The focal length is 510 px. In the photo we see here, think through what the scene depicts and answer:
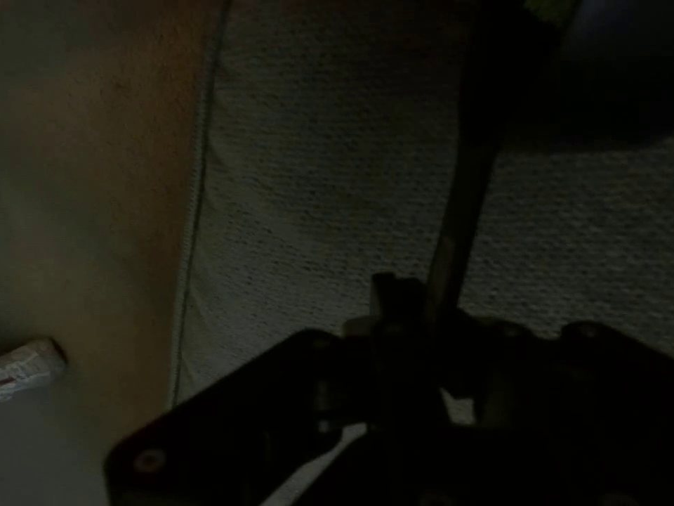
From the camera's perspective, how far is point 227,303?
0.806 feet

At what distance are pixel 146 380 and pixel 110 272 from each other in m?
0.236

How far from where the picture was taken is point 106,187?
86.4cm

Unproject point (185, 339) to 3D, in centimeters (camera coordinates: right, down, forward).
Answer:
(-8.9, 5.0, 29.6)

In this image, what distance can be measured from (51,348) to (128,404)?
214mm

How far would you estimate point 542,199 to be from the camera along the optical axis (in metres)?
0.168

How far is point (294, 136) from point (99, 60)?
72.1 cm

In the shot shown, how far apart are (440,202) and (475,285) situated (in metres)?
0.033

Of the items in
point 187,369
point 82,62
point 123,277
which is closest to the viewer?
point 187,369

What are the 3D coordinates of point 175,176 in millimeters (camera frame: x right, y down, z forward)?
(-253, -120, 793)

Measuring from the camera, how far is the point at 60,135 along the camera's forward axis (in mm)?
864

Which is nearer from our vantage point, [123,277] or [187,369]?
[187,369]

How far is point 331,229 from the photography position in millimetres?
200

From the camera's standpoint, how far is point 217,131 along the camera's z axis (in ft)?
0.715

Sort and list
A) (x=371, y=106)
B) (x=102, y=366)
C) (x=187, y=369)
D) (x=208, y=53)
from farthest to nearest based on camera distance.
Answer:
(x=102, y=366), (x=187, y=369), (x=208, y=53), (x=371, y=106)

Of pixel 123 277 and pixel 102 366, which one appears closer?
pixel 123 277

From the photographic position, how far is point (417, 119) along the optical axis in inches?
6.74

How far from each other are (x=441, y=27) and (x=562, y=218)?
7.0 cm

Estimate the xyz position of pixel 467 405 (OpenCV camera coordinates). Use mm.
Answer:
(28, 33, 113)

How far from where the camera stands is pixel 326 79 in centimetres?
17.8

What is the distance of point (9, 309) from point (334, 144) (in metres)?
1.214

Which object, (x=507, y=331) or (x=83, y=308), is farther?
(x=83, y=308)

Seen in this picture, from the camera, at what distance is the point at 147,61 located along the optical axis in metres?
0.736
